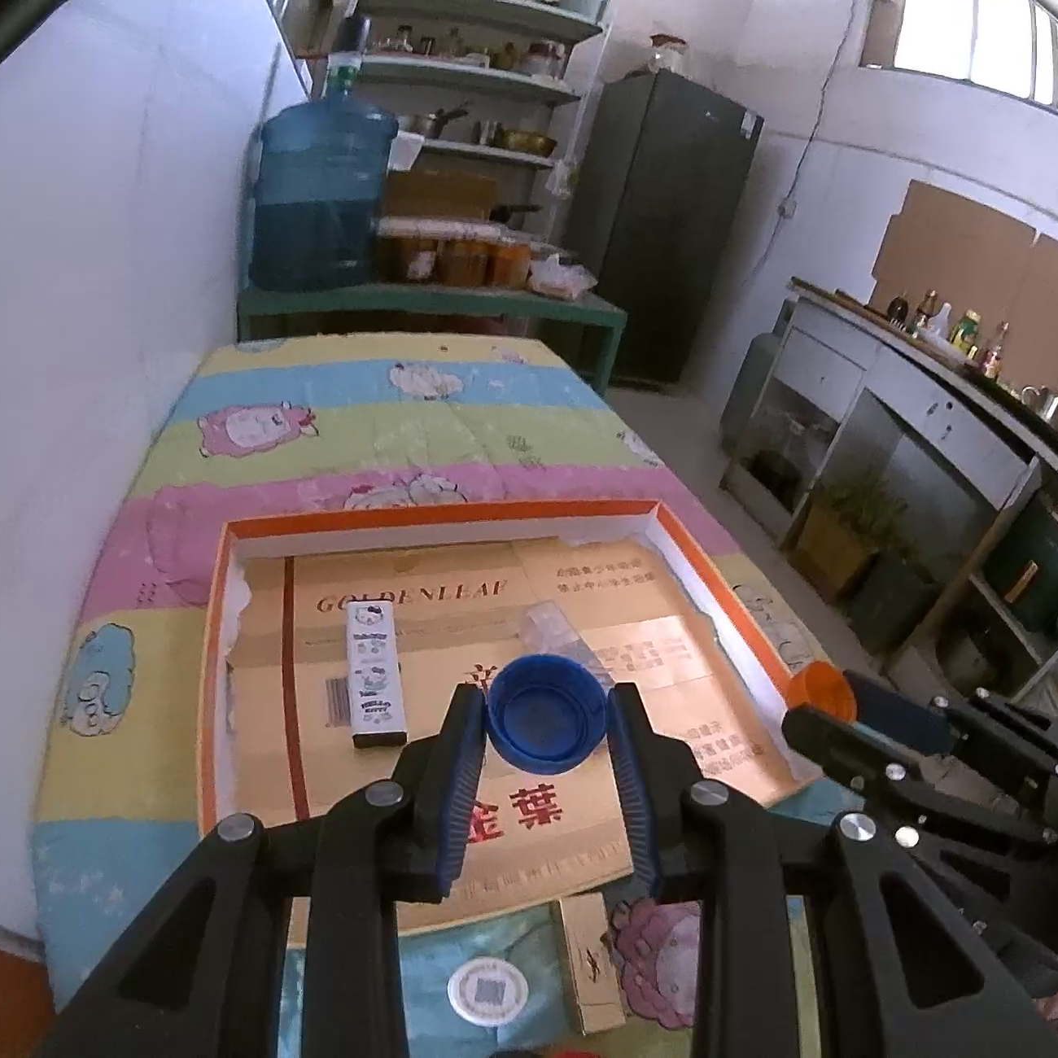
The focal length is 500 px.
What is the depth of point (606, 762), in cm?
23.0
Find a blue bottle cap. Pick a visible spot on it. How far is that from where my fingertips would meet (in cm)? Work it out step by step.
Where the fingertips would meet: pixel (547, 699), depth ≈ 13.1 cm
Blue bottle cap: pixel (547, 713), depth ≈ 12.2 cm
Forward = object depth - fingertip depth = 12.2 - 13.1 = -0.9 cm
Right of the fingertips ≈ 0.0 cm
Down from the fingertips ≈ 0.2 cm
Distance = √(forward² + right² + down²) = √((-0.9)² + 0.0² + 0.2²) = 0.9 cm
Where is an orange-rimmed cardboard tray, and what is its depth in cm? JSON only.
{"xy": [425, 519], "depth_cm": 30.0}
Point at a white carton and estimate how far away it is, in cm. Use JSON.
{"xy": [373, 676], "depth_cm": 21.8}
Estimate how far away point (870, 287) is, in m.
1.360
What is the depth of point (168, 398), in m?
0.390
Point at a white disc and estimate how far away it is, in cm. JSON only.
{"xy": [487, 990], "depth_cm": 13.3}
